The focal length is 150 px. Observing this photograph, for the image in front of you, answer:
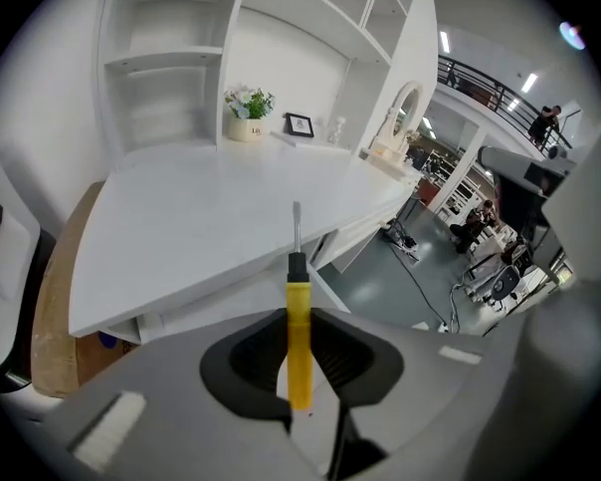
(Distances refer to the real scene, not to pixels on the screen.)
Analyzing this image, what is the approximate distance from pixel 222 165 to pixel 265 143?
0.248 metres

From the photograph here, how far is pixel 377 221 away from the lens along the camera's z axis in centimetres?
44.6

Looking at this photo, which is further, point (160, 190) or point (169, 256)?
point (160, 190)

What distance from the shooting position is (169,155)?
262 mm

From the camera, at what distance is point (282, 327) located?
0.100m

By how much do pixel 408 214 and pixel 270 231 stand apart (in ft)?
8.694

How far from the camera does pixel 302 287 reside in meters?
0.114

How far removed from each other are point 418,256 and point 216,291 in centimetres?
203.6

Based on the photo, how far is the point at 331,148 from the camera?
24.66 inches

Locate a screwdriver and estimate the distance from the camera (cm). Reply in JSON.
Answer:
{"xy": [299, 344], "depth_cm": 10.5}

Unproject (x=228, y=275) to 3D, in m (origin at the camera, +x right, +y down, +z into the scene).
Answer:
(-0.075, 0.037, 0.147)

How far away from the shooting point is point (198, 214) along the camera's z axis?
0.176 metres

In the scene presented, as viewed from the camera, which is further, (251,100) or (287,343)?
(251,100)

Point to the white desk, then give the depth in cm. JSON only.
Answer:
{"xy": [214, 214], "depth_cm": 18.3}

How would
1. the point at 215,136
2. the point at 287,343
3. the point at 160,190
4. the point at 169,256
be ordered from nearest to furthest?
the point at 287,343, the point at 169,256, the point at 160,190, the point at 215,136

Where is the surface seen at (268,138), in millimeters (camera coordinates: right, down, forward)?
(-124, -394, 508)

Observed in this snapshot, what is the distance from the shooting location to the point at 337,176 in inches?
15.41

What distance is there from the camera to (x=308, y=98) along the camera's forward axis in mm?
573

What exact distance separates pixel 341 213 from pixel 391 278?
127.9 centimetres
